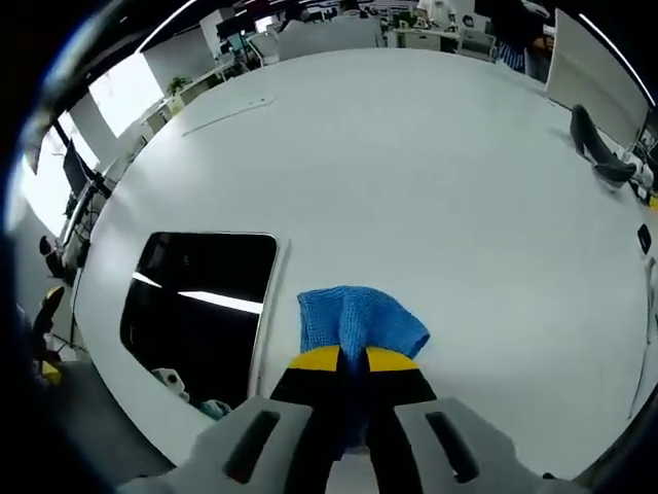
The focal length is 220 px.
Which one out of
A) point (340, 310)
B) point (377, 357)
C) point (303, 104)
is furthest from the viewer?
point (303, 104)

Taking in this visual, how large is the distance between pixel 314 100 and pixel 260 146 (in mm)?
150

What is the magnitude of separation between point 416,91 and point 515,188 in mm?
268

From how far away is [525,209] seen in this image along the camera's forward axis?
16.0cm

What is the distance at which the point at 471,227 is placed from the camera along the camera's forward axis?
15.8 centimetres

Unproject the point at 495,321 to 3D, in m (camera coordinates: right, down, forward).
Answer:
(0.111, 0.051, 0.122)

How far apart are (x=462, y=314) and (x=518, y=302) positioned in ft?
0.181

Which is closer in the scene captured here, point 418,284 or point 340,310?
point 340,310

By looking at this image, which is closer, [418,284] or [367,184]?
[418,284]

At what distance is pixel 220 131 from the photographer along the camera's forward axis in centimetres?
32.7

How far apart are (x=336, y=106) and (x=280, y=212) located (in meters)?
0.220

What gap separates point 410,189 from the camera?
0.183m

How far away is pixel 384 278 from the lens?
14.8 cm

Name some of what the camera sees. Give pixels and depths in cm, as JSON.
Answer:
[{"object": "thin strip", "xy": [228, 114], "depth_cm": 36.6}, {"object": "blue cleaning cloth", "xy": [357, 319], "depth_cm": 11.2}]

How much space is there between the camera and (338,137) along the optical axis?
0.237 meters

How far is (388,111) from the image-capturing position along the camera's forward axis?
261mm

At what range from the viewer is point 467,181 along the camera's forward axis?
7.15 inches

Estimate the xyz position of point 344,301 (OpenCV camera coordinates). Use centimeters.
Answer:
(0.2, 2.8, 11.8)
